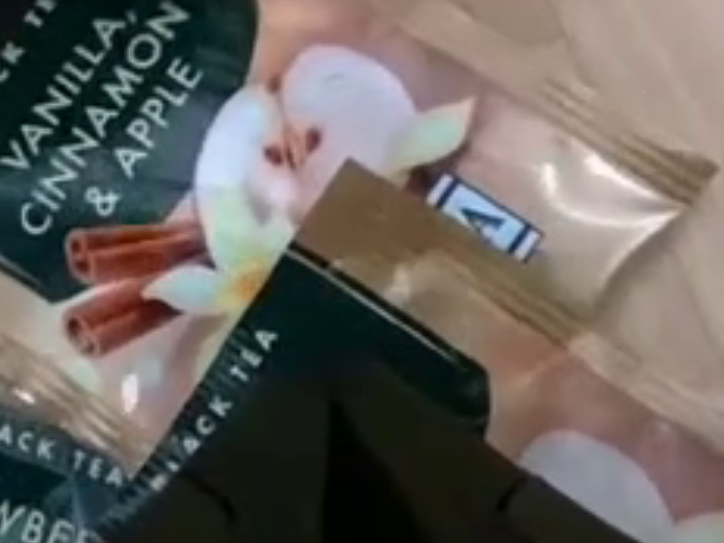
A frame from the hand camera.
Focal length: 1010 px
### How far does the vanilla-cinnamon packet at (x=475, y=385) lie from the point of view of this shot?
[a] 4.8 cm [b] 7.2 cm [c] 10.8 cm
c

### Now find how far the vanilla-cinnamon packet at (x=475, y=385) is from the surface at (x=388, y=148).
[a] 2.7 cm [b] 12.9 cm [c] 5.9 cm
a

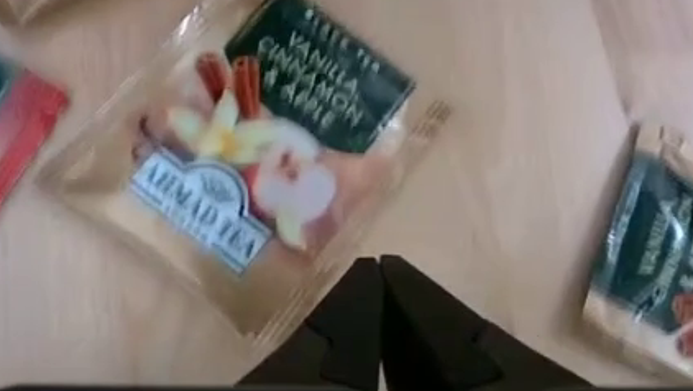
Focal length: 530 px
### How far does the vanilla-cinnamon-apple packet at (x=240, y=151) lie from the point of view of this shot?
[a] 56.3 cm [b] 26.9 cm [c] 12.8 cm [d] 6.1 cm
c

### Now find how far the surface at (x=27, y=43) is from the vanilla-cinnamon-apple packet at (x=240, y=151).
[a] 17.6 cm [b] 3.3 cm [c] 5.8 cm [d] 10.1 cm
c

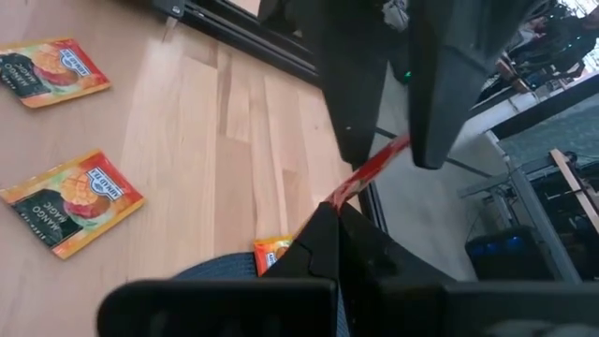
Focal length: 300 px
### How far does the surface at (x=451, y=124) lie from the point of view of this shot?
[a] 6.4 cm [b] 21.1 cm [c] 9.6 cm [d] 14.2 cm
c

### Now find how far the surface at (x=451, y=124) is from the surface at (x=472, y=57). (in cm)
2.0 cm.

